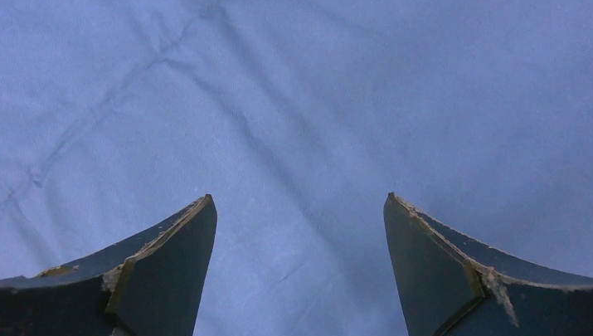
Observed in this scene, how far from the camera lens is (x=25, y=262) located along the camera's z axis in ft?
0.831

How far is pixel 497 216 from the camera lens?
222 mm

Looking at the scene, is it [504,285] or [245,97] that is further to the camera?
[245,97]

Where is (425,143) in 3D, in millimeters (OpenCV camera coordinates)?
(83, -16, 229)

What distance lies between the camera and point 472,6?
22.9cm

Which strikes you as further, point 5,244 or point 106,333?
point 5,244

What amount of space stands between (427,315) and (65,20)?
298 mm

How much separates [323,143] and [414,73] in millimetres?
75

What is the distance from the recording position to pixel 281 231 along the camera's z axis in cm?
23.6

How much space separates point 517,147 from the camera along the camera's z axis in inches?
8.76

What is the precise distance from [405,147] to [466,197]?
49 millimetres

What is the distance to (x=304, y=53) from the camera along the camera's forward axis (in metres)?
0.239

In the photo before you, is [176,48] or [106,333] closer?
[106,333]

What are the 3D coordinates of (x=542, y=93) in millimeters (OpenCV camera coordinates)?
(156, -47, 222)

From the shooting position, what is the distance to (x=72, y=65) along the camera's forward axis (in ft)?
0.842

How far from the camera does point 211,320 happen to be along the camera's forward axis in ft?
0.782

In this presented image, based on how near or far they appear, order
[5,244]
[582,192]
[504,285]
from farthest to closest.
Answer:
[5,244] > [582,192] > [504,285]

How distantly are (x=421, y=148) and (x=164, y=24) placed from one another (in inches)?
7.68

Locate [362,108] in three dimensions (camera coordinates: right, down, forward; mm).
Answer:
(43, -39, 234)

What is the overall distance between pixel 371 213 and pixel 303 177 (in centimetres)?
4.9

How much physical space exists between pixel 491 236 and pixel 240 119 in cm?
17.8

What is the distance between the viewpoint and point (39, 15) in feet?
0.857

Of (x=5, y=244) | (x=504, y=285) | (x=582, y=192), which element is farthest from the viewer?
(x=5, y=244)
